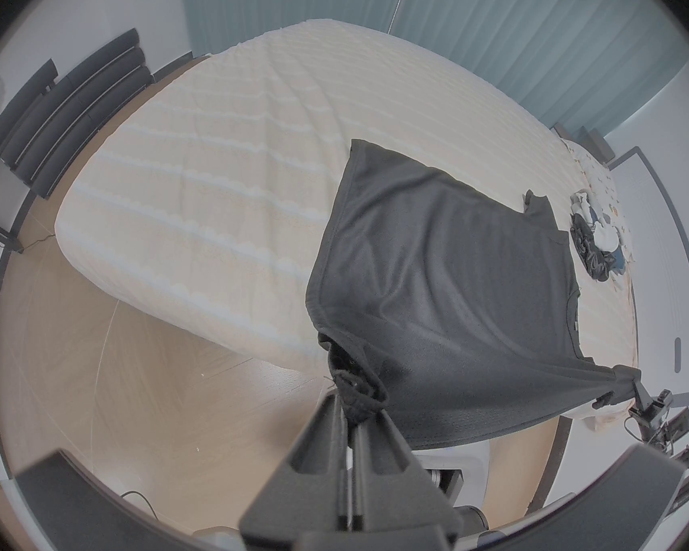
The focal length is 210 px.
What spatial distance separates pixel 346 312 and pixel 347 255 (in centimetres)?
7.0

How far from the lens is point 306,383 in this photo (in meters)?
0.59

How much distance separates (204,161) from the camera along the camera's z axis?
0.26 m

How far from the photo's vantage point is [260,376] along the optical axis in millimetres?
564

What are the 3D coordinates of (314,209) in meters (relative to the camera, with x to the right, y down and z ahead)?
(-0.040, -0.087, 0.266)

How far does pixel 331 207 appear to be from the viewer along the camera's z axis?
0.888ft

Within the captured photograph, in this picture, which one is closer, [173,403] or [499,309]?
[499,309]

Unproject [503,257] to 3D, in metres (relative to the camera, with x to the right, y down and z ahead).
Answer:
(0.266, -0.034, 0.297)

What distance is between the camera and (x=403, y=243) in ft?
0.87

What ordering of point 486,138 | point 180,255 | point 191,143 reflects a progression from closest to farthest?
point 180,255 → point 191,143 → point 486,138

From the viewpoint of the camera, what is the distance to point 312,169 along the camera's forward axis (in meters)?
0.28

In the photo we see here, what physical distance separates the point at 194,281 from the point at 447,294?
31.1 cm

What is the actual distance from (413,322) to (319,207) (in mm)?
188

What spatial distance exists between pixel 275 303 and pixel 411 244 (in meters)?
0.18

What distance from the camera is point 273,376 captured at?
22.44 inches

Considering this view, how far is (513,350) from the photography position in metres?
0.25

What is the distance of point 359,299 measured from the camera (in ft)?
0.77

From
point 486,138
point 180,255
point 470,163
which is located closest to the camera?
point 180,255

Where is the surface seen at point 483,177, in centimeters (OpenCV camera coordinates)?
(29.3, -21.2, 36.8)

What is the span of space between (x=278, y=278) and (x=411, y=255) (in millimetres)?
166

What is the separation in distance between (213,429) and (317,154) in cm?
77.1

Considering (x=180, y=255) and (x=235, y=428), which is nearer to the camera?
(x=180, y=255)

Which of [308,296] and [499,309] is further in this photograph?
[499,309]
